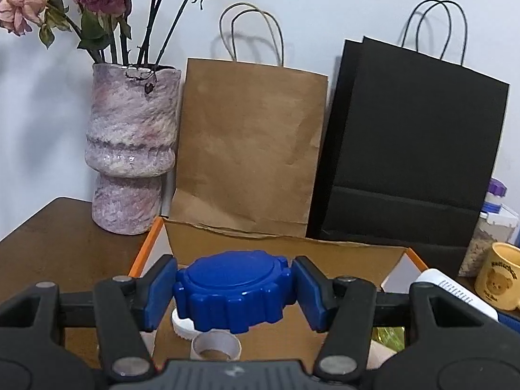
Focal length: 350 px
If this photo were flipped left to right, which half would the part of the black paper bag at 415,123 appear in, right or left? left
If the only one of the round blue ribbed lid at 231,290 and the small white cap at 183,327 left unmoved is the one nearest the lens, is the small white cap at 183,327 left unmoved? no
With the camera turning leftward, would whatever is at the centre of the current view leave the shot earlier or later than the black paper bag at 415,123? later
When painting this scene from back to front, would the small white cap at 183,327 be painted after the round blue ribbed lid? no
